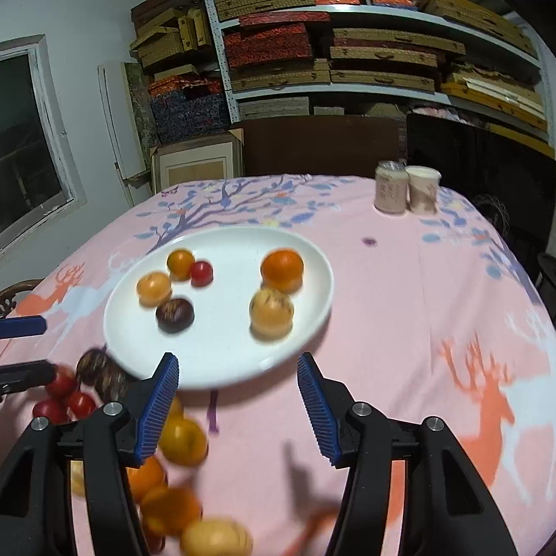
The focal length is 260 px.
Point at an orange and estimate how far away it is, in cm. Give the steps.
Location: (283, 265)
Edge pixels: (260, 267), (302, 273)
Size in pixels = sqrt((302 - 260)^2 + (273 - 267)^2) = 42 px
True size: about 4.5 cm
Depth = focal length * true size / size in pixels = 260 * 4.5 / 42 = 27.9 cm
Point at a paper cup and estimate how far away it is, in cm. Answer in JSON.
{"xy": [424, 180], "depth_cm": 36.1}
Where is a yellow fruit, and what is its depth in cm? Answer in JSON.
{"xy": [184, 445], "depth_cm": 15.5}
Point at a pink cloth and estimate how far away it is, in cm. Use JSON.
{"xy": [435, 306], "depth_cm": 23.5}
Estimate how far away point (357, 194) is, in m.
0.503
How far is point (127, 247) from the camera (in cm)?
46.8
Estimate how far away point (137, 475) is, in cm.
13.4
